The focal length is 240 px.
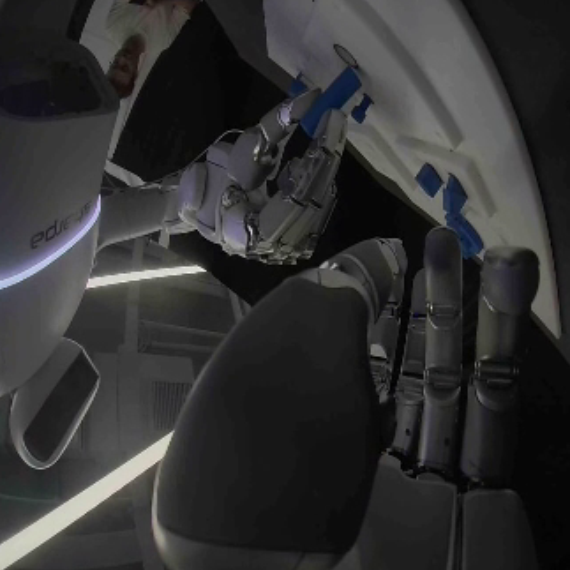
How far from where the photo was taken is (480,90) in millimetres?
71

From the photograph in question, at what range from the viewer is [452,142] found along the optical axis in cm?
11.6

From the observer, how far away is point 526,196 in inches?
3.47

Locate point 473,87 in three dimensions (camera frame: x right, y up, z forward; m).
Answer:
(0.079, 0.076, 0.074)

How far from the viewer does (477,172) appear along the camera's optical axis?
4.93 inches

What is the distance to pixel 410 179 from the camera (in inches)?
11.58

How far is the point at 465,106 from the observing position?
0.295 feet

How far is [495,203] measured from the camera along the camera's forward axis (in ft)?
0.432

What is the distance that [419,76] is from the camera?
0.101m

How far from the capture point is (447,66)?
0.079 metres
